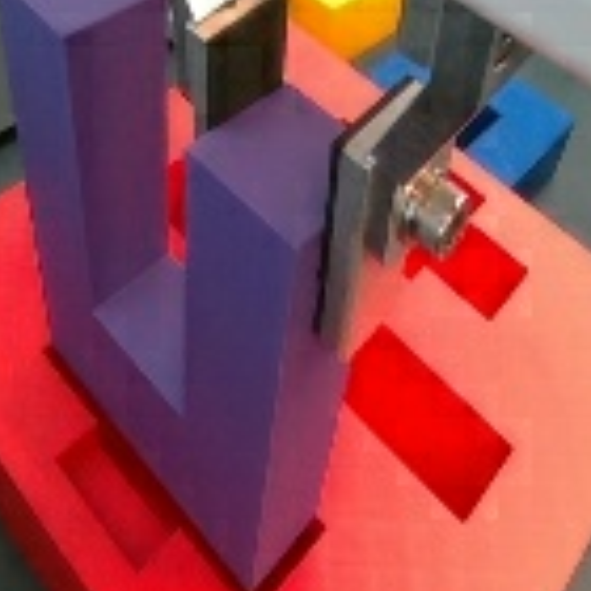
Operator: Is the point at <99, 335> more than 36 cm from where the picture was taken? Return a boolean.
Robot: false
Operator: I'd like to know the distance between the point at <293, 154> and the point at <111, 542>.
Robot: roughly 10.9 cm
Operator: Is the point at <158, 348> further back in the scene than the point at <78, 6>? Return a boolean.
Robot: true
